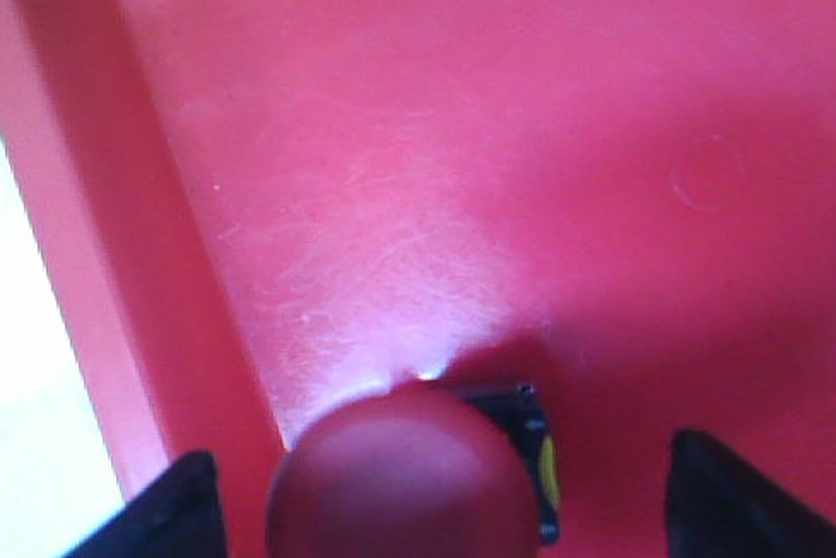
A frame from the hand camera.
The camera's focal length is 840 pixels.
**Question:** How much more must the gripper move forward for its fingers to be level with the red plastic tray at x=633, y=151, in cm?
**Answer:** 6.9 centimetres forward.

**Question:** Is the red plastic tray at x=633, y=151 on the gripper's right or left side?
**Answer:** Pretty sure it's right.

